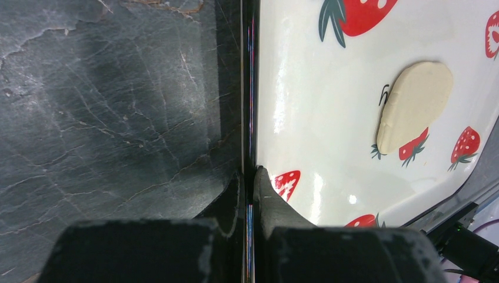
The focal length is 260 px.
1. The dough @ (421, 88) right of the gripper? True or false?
true
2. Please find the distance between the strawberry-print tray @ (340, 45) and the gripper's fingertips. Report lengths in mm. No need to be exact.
Looks like 93 millimeters.
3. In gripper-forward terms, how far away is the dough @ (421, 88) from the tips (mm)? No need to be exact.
86 millimeters forward.
